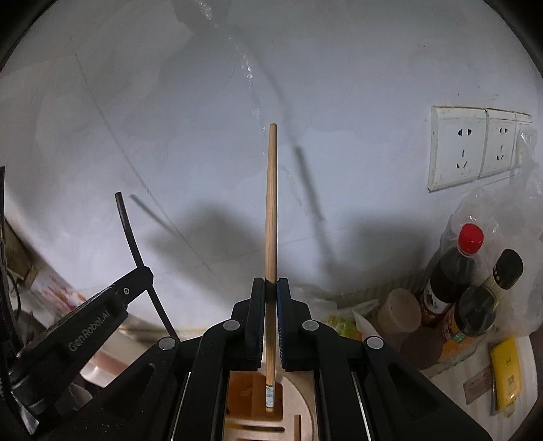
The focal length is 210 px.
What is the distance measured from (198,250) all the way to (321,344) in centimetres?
20.5

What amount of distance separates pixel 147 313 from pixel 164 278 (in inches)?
6.25

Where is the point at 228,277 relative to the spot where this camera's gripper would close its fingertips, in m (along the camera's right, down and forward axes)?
(-0.056, 0.026, 0.144)

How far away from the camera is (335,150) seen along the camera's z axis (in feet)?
0.555

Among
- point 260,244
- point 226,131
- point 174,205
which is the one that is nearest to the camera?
point 226,131

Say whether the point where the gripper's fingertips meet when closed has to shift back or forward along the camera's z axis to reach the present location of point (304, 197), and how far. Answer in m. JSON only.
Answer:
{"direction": "forward", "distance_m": 0.070}

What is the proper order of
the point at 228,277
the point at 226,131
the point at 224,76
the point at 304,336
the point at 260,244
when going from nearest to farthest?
the point at 304,336 < the point at 224,76 < the point at 226,131 < the point at 260,244 < the point at 228,277

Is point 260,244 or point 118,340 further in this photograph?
point 118,340

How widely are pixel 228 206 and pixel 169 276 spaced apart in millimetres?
153

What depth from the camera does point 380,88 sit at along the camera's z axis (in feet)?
0.426

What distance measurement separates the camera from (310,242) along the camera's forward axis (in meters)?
0.235

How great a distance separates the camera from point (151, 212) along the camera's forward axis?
8.00 inches

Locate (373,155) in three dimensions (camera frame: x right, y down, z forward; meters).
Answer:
(0.096, -0.071, 0.170)

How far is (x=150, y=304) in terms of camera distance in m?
0.326

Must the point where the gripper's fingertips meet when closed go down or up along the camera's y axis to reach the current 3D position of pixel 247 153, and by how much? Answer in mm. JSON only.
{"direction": "up", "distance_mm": 103}

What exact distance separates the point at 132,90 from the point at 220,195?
0.135 meters

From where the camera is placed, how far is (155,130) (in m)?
0.149

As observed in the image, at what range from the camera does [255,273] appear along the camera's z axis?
267mm

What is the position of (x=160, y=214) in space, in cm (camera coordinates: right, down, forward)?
(-11.8, -1.8, 20.5)

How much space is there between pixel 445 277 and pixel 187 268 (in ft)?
1.107

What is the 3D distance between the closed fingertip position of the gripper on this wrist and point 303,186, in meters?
0.104

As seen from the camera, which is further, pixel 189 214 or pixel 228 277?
pixel 228 277

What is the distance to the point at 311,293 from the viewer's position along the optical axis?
299 mm

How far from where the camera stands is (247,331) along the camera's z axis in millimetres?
71

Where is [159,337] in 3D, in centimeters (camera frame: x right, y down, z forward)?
(-27.2, 26.1, 41.5)

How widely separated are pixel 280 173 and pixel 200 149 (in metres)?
0.074
